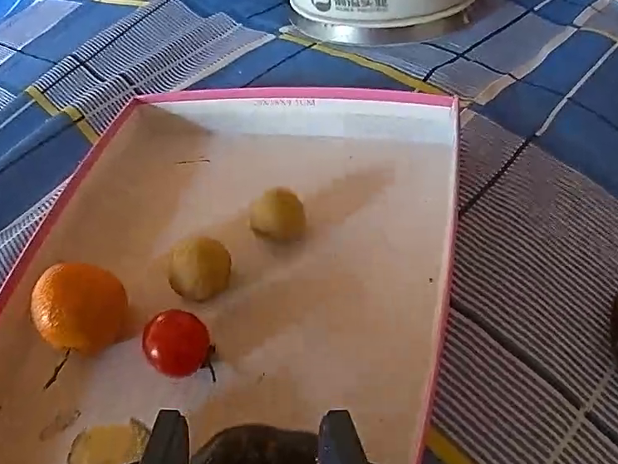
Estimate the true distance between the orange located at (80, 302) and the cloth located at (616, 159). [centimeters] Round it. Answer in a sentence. Going straight from the orange located at (80, 302) to the cloth located at (616, 159) covers 27 cm.
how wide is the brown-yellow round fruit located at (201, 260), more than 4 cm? no
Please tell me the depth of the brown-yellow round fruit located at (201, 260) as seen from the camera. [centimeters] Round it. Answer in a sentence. Seen from the camera, the brown-yellow round fruit located at (201, 260) lies at a depth of 21 cm.
